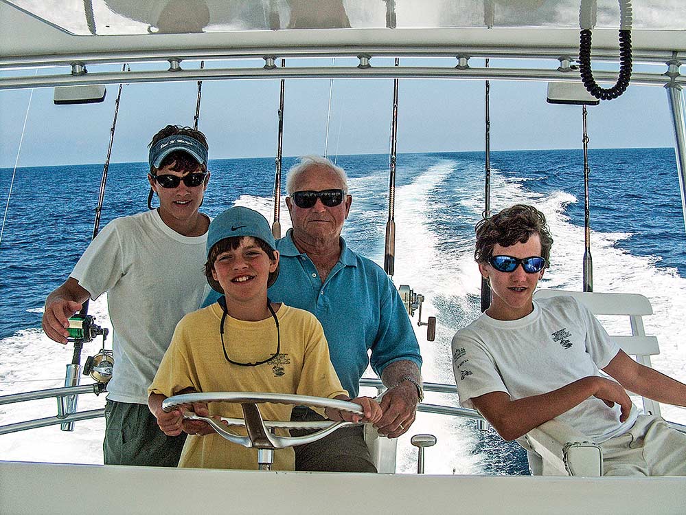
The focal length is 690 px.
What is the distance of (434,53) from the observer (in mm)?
2188

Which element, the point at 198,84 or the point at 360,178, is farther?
the point at 360,178

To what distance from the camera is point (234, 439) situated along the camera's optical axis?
1271mm

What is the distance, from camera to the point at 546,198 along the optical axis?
14.2 meters

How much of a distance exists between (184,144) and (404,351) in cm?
84

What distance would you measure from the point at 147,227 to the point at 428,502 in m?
1.12

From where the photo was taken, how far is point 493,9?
1626 millimetres

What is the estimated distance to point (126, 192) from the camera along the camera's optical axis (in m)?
19.4

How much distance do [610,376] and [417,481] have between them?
1.19m

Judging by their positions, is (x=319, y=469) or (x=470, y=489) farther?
(x=319, y=469)

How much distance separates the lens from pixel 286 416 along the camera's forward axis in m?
1.68

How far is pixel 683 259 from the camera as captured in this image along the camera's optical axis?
13.2m

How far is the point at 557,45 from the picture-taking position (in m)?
2.18

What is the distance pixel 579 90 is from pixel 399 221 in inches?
350

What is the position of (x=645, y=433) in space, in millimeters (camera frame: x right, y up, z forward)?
(814, -474, 1868)

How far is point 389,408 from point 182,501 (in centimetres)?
69

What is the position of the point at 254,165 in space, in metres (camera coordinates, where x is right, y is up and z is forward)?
(-3.11, 3.23, 24.34)

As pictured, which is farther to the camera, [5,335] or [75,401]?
[5,335]

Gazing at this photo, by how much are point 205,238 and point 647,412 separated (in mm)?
1632

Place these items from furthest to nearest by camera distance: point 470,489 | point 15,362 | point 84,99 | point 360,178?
point 360,178 → point 15,362 → point 84,99 → point 470,489

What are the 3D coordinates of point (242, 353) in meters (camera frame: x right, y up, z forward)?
(-0.24, -0.23, 1.66)

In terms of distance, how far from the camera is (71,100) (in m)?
2.38

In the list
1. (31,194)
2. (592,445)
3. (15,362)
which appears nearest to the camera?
(592,445)
